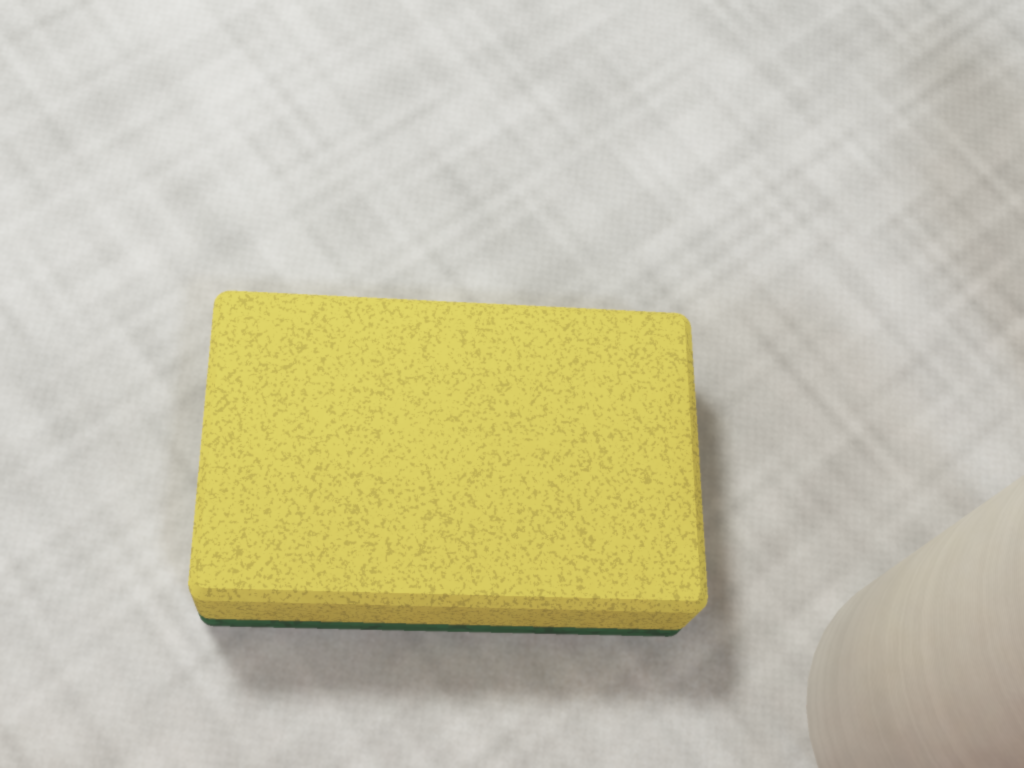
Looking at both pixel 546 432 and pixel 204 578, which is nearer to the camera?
pixel 204 578

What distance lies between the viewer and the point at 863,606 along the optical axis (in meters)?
0.28

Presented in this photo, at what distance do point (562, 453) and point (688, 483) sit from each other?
0.03m

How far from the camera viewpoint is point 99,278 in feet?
1.02

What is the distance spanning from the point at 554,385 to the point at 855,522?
0.262 ft

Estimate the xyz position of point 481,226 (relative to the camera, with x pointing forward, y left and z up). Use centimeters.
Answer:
(32.9, 0.7, 3.8)

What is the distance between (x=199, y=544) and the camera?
0.871 ft

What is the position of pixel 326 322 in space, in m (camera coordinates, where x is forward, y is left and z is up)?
(0.287, 0.039, 0.013)

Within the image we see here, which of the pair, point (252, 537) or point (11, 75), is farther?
point (11, 75)

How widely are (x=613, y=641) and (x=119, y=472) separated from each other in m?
0.11

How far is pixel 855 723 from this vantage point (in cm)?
26.5

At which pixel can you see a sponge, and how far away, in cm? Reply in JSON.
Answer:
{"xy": [447, 468], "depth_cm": 27.7}

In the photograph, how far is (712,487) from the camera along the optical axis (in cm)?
31.0

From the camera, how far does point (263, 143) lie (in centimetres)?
33.1

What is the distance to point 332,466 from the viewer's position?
0.28m

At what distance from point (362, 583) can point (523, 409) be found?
0.05 m

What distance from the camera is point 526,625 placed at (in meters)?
0.28

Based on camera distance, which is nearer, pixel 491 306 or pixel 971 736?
pixel 971 736
